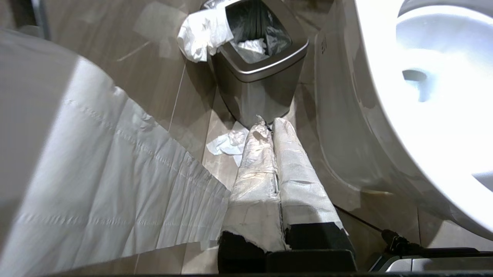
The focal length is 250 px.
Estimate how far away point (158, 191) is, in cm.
22.3
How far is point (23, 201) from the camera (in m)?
0.103
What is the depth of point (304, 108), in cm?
82.2
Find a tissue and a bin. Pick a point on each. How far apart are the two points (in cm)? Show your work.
Tissue: pixel (204, 33), depth ≈ 51.3 cm
Bin: pixel (257, 78), depth ≈ 51.3 cm
Gap in the image plane ≈ 14.3 cm
Depth gap = 51.3 − 51.3 = 0.0 cm
Straight-line distance = √(gap in the image plane² + depth gap²) = √(14.3² + 0.0²) = 14.3 cm
